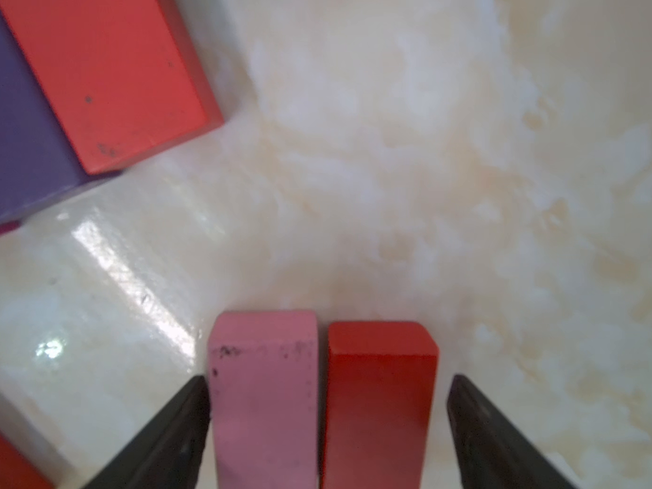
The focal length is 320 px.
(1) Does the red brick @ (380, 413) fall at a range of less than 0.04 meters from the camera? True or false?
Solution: False.
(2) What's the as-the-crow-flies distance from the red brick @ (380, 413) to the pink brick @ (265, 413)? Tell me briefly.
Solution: 0.031 meters
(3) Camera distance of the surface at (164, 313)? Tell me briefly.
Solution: Somewhere near 0.095 meters.
